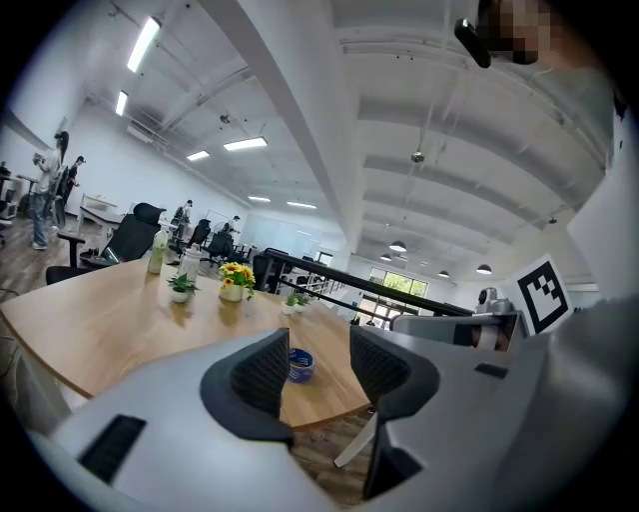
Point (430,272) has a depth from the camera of 5.5 m.
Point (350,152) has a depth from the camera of 2.4 m.
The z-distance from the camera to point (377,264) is 5.9 m.
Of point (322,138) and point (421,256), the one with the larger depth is point (421,256).
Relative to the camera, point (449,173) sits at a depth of 2.5 m.
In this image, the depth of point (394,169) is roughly 3.0 m.
